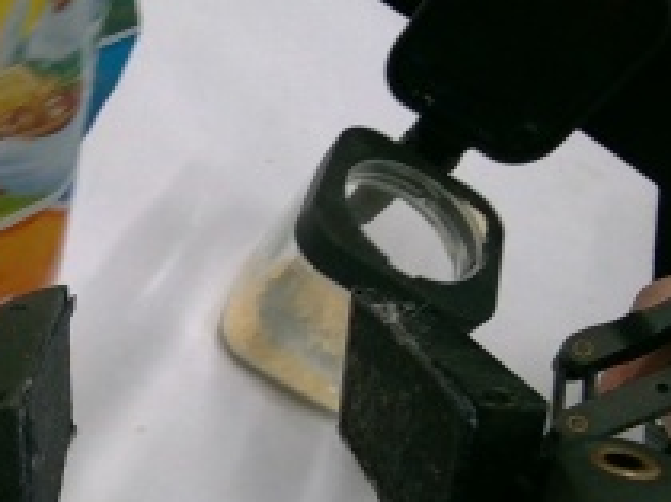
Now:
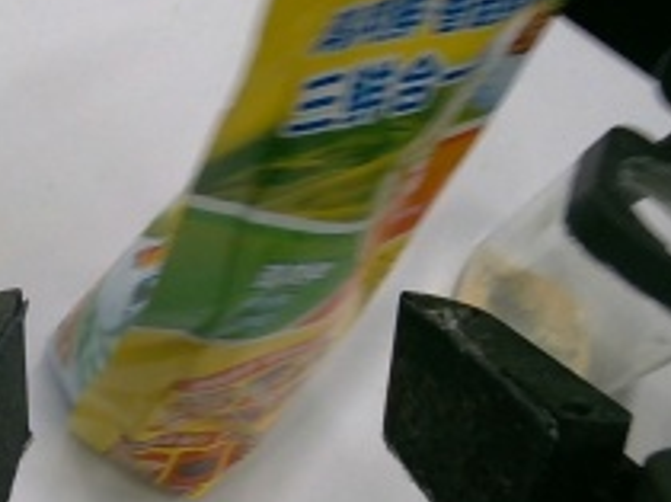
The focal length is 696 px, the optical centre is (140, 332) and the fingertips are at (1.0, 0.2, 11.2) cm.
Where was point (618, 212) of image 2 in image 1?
[340, 232]
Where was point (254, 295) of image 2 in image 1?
out of view
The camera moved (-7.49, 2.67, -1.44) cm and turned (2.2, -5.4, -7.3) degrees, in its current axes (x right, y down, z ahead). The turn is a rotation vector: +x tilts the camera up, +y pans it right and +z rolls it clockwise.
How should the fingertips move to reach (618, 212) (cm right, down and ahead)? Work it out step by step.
Match in image 1: (340, 232)
Lens distortion: small
Corrected for the turn = (340, 232) rotated by (-2.2, 5.4, 7.3) degrees = (422, 287)
Shift in x = 422 − 618 = -196 px
Pixels from centre = 422 − 140 = 282 px
Depth = (focal length × move right − pixels from centre × move ahead) / shift = (696 × (-7.49) − 282 × (-1.44)) / (-196) = (-5213.04 − (-406.08)) / (-196) = -4806.96 / (-196) = 24.5 cm
Right of the camera ≈ 17.0 cm
Down from the camera ≈ -4.3 cm
From the fingertips = (right, down, depth) − fingertips = (17.0, -4.3, 24.5) − (1.0, 0.2, 11.2) = (16.0, -4.5, 13.3) cm
Would closing now pinch that exact spot? no
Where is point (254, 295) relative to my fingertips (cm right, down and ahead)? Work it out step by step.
Match in image 1: out of view, so can't triangulate
Depth by eye ≈ 11.8 cm
Right of the camera = (x − centre x) × depth / focal length = (254 − 140) × 11.8 / 696 = 1.9 cm
Down from the camera = (y − centre y) × depth / focal length = (295 − 332) × 11.8 / 696 = -0.6 cm
From the fingertips = (right, down, depth) − fingertips = (1.9, -0.6, 11.8) − (1.0, 0.2, 11.2) = (0.9, -0.8, 0.6) cm
Would closing now pinch that exact spot? maybe
